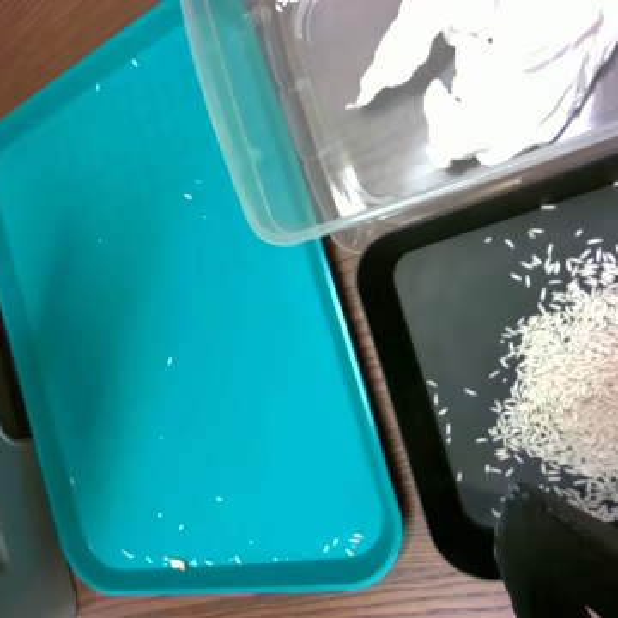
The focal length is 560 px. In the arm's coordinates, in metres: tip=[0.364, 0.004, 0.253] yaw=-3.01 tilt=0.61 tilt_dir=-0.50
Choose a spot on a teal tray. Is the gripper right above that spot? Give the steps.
Teal tray: at (205, 431)
Going straight down, the gripper lands at: (451, 335)
Offset right in the picture: about -0.169 m
Offset up in the picture: about -0.085 m
Picture right, in the arm's axes = (cos(yaw), sin(yaw)) = (cos(-3.01), sin(-3.01)) = (-0.991, -0.131)
Picture up, in the arm's axes = (-sin(yaw), cos(yaw)) = (0.131, -0.991)
Move = offset right * picture right + offset up * picture up = -0.169 * (-0.991, -0.131) + (-0.085) * (0.131, -0.991) = (0.156, 0.106) m
Target = tip + move = (0.364, 0.004) + (0.156, 0.106) = (0.520, 0.110) m
Length of the move = sqrt(0.156^2 + 0.106^2) = 0.189 m
Lined up (within 0.02 m)? 0.189 >= 0.02, so no
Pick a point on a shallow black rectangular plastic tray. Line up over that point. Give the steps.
Shallow black rectangular plastic tray: at (442, 294)
Going straight down, the gripper lands at: (451, 335)
Offset right in the picture: about -0.006 m
Offset up in the picture: about 0.023 m
Picture right, in the arm's axes = (cos(yaw), sin(yaw)) = (cos(-3.01), sin(-3.01)) = (-0.991, -0.131)
Picture up, in the arm's axes = (-sin(yaw), cos(yaw)) = (0.131, -0.991)
Move = offset right * picture right + offset up * picture up = -0.006 * (-0.991, -0.131) + 0.023 * (0.131, -0.991) = (0.009, -0.022) m
Target = tip + move = (0.364, 0.004) + (0.009, -0.022) = (0.373, -0.018) m
Length of the move = sqrt(0.009^2 + (-0.022)^2) = 0.024 m
Lined up already (within 0.02 m)? 0.024 >= 0.02, so no
